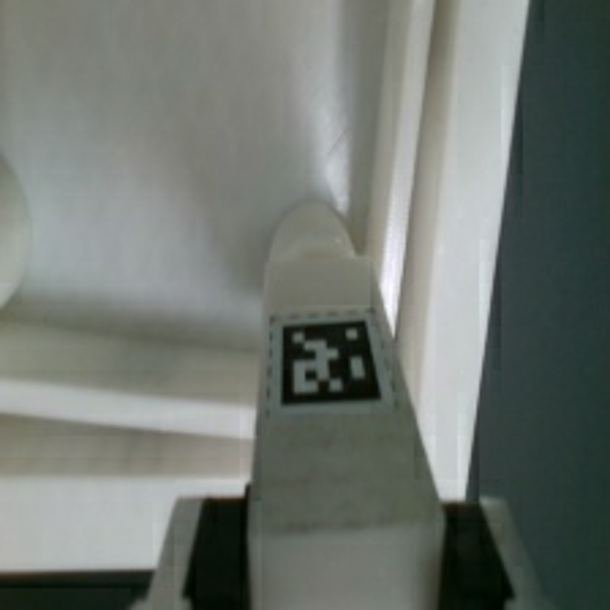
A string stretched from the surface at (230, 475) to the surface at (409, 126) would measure 9 cm.
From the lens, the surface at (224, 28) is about 14 cm away.
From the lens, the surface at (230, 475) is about 14 cm away.
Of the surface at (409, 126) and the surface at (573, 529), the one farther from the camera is the surface at (573, 529).
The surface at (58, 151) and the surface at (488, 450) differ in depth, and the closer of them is the surface at (58, 151).
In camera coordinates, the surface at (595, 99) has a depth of 16 cm.
